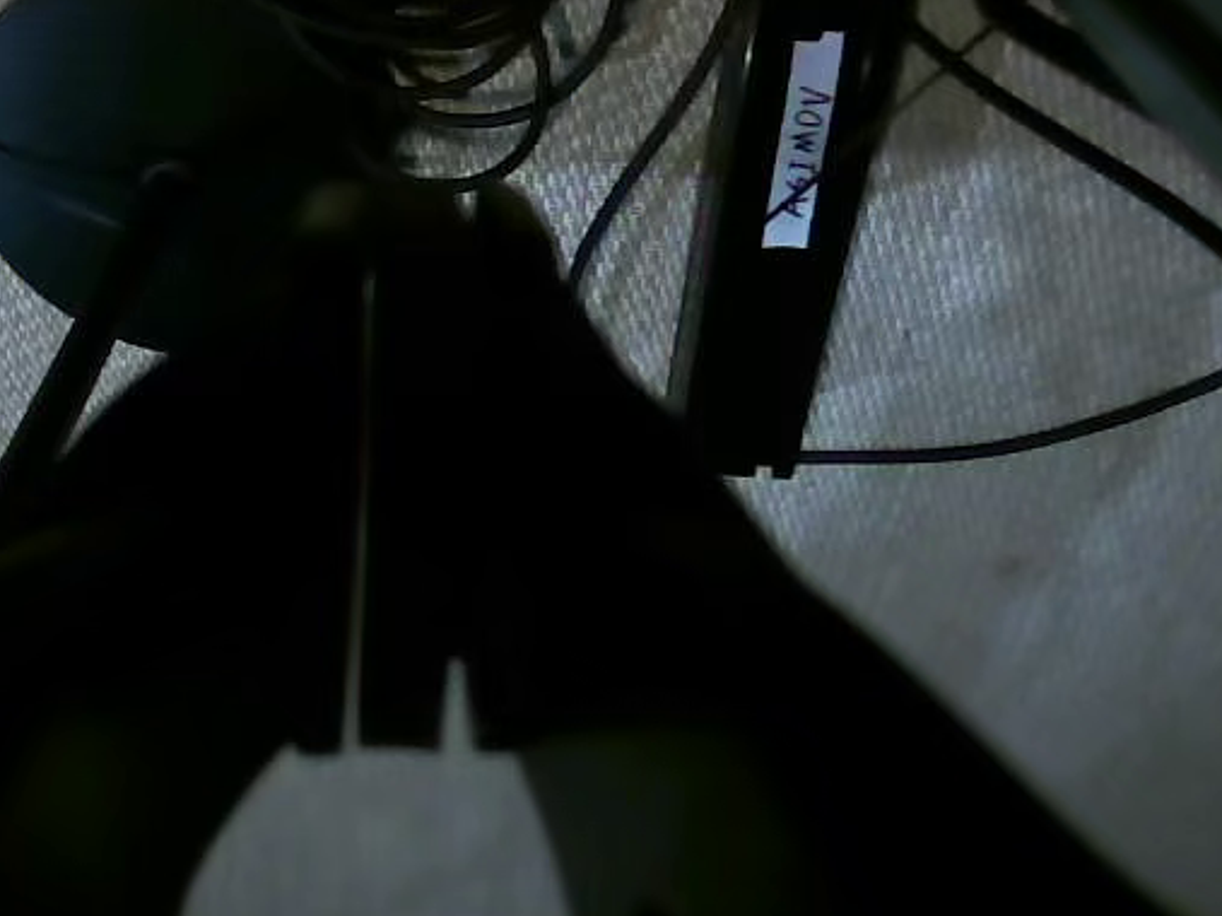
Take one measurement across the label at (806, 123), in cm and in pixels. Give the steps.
Actual size: about 11.8 cm
Opposite edges: (784, 247), (822, 34)
Apparent size = sqrt((822 - 784)^2 + (247 - 34)^2) = 216 px
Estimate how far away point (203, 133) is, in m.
0.724
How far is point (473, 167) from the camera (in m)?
0.742
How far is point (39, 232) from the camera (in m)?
0.774
